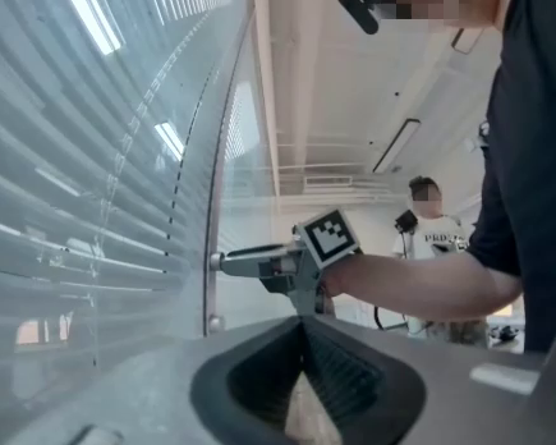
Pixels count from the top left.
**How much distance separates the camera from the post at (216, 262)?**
It's 0.28 m away.

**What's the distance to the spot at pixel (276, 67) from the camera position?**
2.01 m or so.

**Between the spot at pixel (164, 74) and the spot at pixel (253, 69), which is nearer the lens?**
The spot at pixel (164, 74), I think.

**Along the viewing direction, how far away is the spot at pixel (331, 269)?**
It's roughly 0.26 m from the lens.

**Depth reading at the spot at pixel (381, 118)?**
Maybe 2.54 m.

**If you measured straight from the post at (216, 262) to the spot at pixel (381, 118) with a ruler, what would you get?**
Roughly 3.29 m in a straight line.

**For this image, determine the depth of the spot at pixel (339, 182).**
I'd say 3.52 m.

